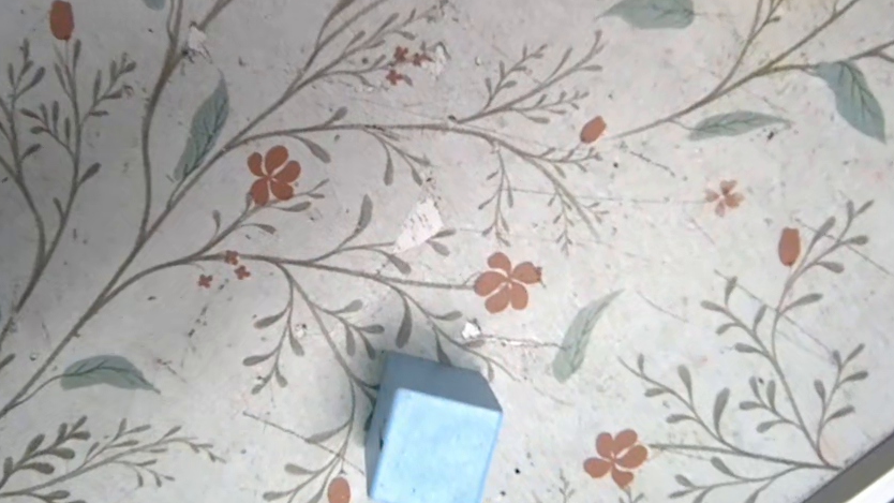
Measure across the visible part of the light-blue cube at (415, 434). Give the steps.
True span ≈ 3.2 cm
Edge pixels: (371, 424), (492, 453)
Span in the image = sqrt((492 - 371)^2 + (453 - 424)^2) = 124 px
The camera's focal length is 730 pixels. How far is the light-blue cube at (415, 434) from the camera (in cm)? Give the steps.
Depth = focal length * true span / span in the image = 730 * 3.2 / 124 = 18.8 cm
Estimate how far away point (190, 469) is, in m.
0.214
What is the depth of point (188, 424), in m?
0.212
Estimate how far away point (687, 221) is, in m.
0.217
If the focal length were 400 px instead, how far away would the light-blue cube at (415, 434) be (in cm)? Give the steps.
Depth = focal length * true span / span in the image = 400 * 3.2 / 124 = 10.3 cm
